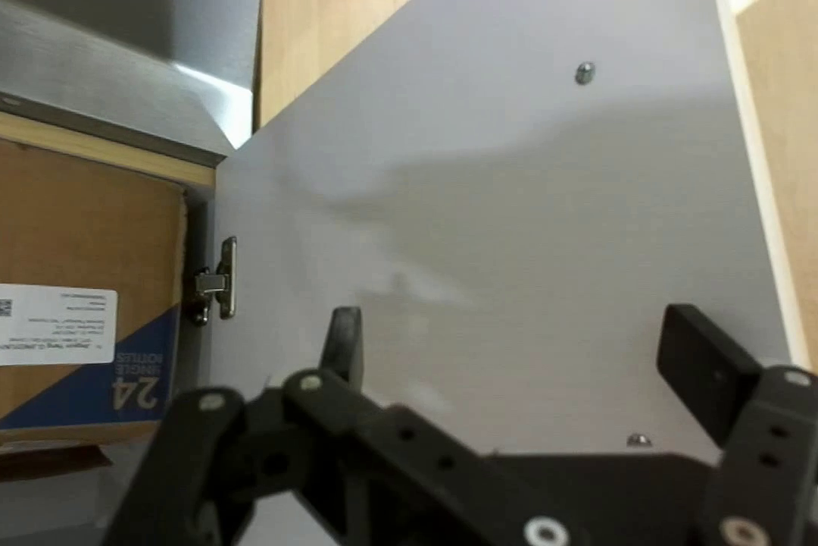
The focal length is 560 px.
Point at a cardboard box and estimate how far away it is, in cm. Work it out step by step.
Position in the image: (42, 218)
Endpoints: (54, 152), (54, 445)
Apparent size = 445 − 152 = 293 px
Actual size ≈ 19.7 cm
Distance from the camera = focal length × actual size / apparent size = 560 × 19.7 / 293 = 37.7 cm
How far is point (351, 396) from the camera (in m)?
0.110
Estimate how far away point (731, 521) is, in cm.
7.2
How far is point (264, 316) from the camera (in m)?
0.361
